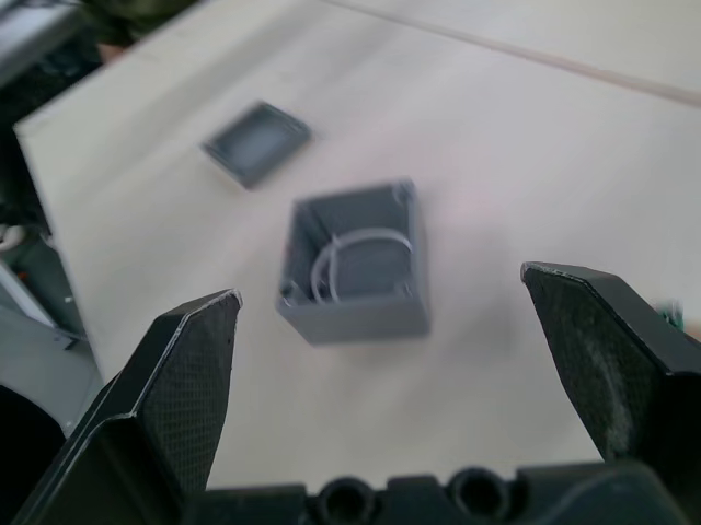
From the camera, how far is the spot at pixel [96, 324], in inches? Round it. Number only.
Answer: 12
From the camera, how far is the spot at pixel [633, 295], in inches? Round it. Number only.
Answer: 3
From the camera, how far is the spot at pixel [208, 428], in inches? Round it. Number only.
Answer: 3
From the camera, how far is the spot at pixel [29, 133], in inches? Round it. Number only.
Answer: 20
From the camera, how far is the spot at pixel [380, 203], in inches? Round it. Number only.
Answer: 9
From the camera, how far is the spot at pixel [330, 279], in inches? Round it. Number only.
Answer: 9
